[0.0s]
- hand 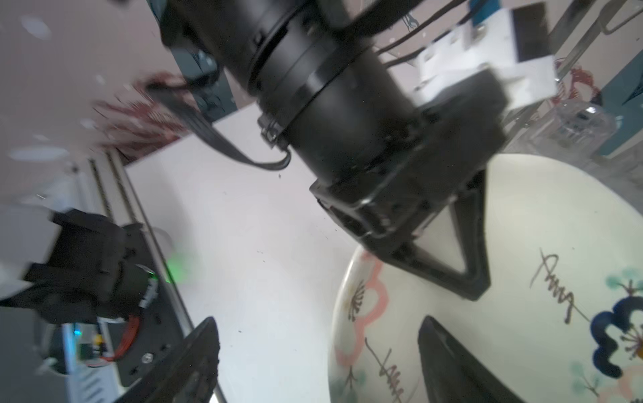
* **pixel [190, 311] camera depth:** 12 inches
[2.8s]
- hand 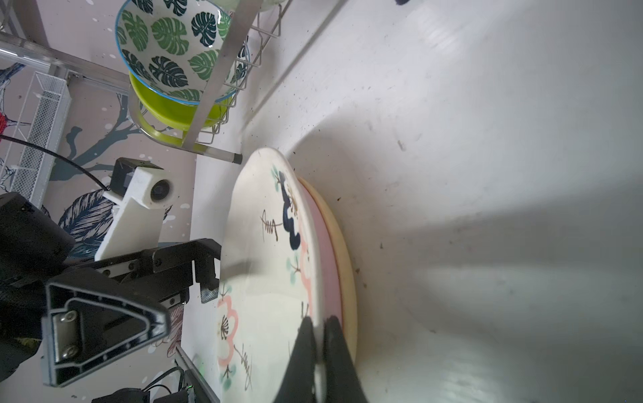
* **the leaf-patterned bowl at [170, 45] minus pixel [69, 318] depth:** 5 inches
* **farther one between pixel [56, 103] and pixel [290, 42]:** pixel [56, 103]
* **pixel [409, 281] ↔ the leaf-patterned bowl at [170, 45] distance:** 13 inches
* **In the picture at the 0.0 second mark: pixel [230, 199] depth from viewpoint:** 16 inches
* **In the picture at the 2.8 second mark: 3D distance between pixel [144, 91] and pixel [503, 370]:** 14 inches
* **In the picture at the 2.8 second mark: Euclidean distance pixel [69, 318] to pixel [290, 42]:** 12 inches
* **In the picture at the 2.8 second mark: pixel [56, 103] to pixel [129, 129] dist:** 6 inches
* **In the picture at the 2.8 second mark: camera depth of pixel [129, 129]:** 28 inches
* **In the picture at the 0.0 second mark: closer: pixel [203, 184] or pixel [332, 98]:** pixel [332, 98]
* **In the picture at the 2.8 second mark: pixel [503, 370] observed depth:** 3 inches
